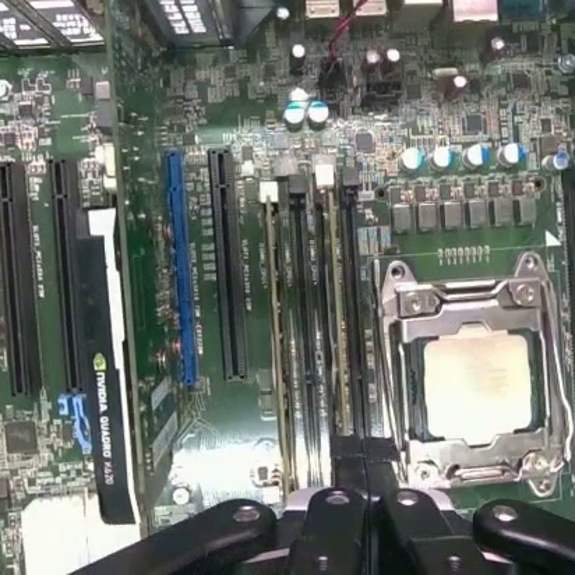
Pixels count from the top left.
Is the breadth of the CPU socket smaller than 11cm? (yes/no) Yes
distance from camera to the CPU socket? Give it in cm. 22.2cm
